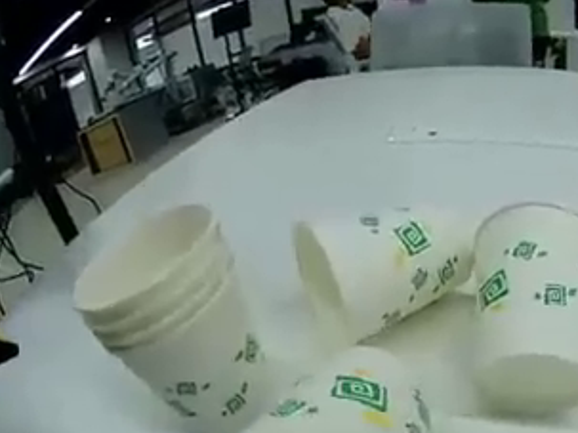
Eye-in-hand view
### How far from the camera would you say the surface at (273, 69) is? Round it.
180 in.

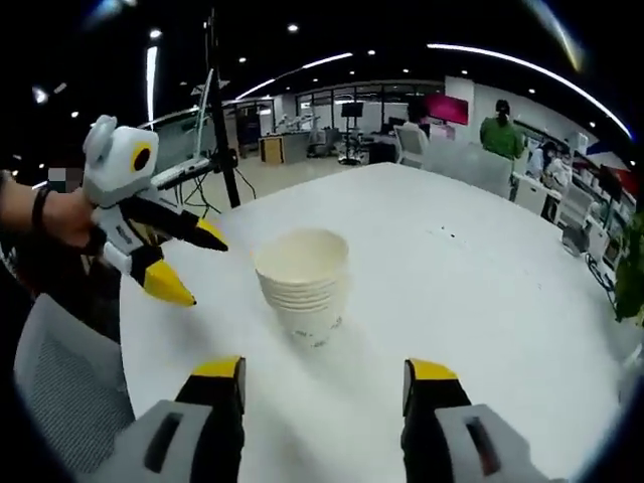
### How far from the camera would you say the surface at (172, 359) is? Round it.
7 in.

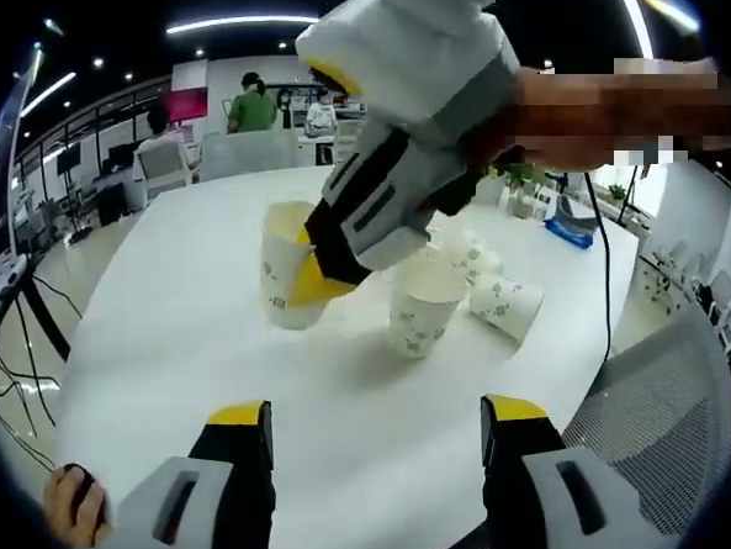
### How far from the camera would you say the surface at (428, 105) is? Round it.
3 in.

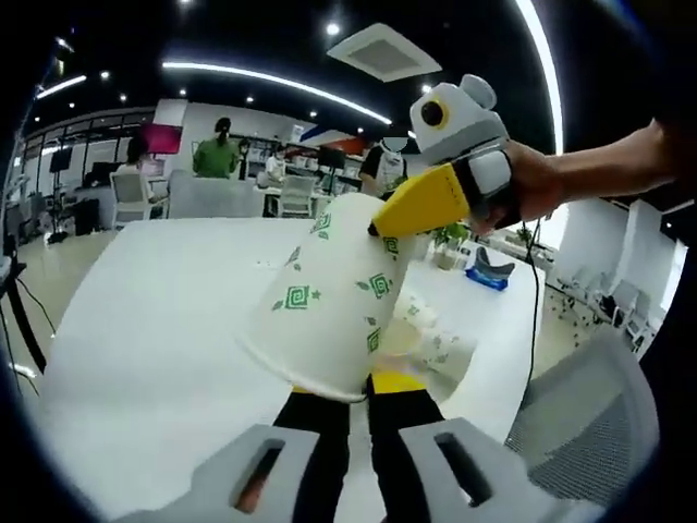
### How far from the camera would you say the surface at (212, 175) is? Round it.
74 in.

